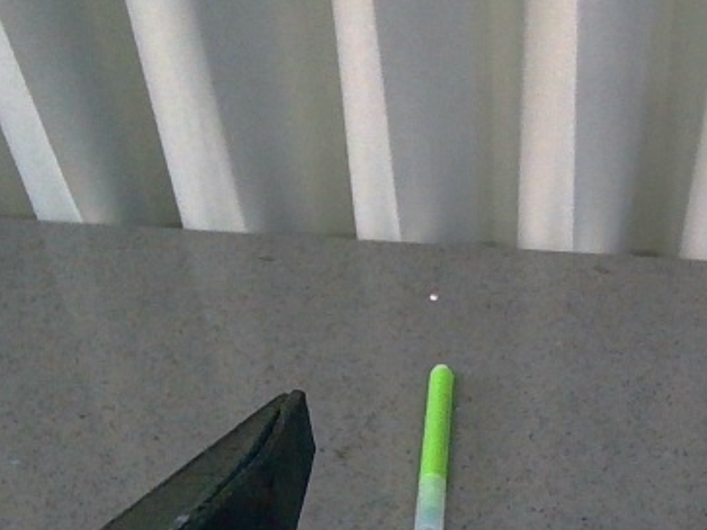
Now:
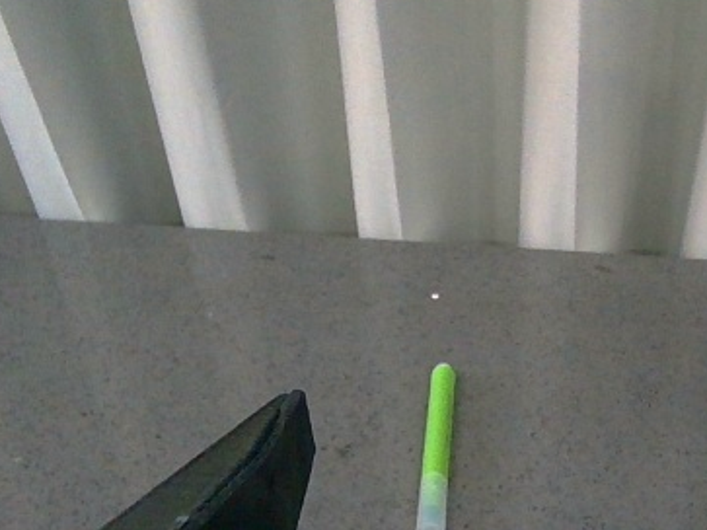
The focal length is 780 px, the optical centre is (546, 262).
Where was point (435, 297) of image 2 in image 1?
[433, 298]
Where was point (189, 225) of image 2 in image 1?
[188, 226]
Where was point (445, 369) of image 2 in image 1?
[443, 370]
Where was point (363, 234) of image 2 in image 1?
[361, 236]
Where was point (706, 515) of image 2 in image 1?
[704, 516]
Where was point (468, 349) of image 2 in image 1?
[466, 351]
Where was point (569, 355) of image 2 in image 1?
[568, 356]
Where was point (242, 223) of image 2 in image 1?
[241, 224]
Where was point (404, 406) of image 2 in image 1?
[402, 407]
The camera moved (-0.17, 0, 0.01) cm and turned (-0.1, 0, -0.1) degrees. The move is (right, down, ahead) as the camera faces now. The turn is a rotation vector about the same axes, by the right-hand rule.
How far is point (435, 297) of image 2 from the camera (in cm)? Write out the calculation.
Same point in image 1: (433, 298)
Lens distortion: small
Without the rotation = (433, 298) rotated by (0.1, 0, 0.1) degrees = (433, 296)
Parallax in x = 433 - 435 = -2 px, too small to triangulate
Depth by eye ~ 61.6 cm
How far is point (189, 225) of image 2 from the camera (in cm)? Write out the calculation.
Same point in image 1: (188, 226)
Lens distortion: small
Without the rotation = (188, 226) rotated by (0.1, 0, 0.1) degrees = (188, 224)
Parallax in x = 188 - 189 = -1 px, too small to triangulate
Depth by eye ~ 69.7 cm
